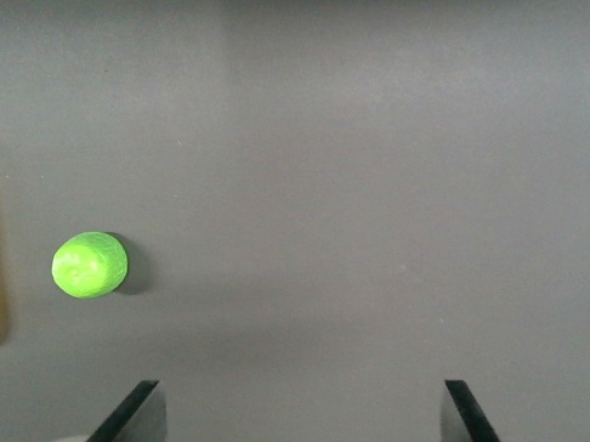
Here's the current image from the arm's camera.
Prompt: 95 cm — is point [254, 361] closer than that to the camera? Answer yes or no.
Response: yes

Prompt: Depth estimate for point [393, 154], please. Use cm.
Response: The camera is 55.7 cm from point [393, 154].

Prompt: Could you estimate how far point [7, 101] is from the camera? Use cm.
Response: 58.1 cm, roughly.

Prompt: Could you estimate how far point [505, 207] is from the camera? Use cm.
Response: 55.6 cm from the camera.

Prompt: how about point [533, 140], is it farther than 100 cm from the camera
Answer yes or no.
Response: no

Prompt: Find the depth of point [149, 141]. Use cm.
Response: The camera is 57.6 cm from point [149, 141].

